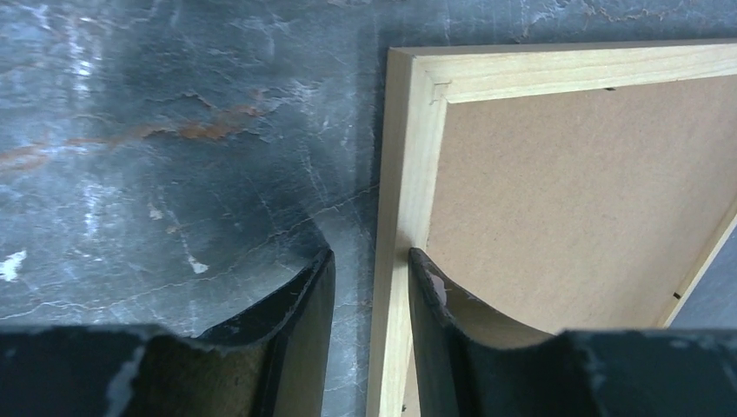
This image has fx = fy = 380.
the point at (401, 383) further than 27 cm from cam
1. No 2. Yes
1.
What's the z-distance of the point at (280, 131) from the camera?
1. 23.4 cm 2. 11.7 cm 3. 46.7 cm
2.
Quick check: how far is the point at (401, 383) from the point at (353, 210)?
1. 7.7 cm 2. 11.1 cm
2.
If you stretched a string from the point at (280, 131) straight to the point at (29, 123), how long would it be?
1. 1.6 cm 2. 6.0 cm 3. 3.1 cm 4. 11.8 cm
2.
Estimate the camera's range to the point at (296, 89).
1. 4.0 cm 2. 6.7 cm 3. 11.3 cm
3.
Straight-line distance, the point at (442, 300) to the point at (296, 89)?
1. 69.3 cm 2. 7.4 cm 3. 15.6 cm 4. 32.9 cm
2.
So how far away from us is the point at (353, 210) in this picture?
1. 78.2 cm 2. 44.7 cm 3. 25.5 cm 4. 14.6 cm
4.
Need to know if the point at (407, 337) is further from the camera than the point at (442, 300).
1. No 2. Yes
2.
